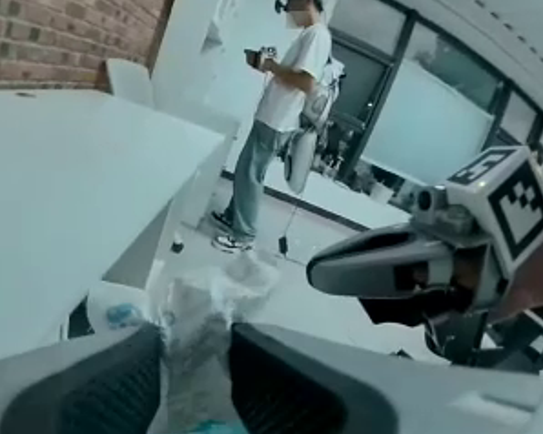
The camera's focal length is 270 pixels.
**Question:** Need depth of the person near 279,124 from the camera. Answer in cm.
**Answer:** About 148.0 centimetres from the camera.

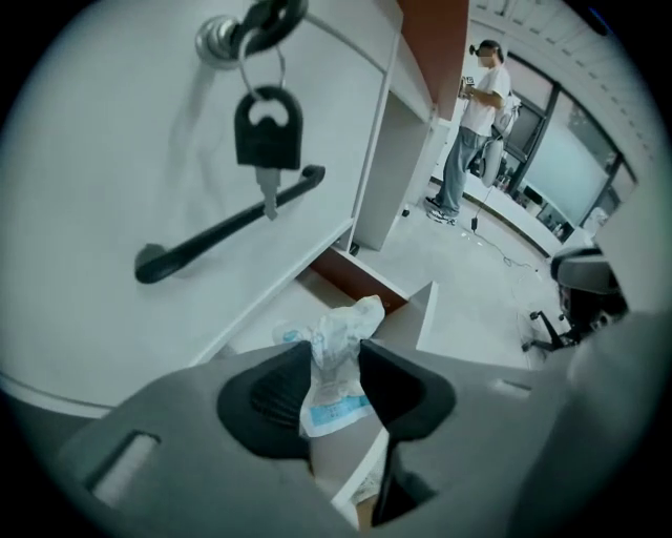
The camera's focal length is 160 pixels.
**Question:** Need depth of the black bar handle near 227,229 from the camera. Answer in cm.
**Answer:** About 5.2 centimetres from the camera.

